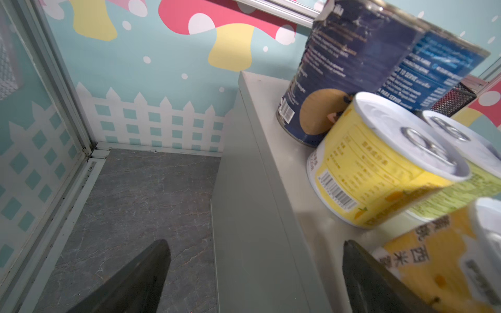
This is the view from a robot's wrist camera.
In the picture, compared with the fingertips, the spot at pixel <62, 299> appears lower.
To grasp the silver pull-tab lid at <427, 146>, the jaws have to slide right.
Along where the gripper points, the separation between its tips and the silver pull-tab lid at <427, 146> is 3.5 cm.
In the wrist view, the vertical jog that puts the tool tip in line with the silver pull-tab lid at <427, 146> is 4.2 cm up.
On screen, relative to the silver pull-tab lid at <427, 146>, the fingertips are lower.
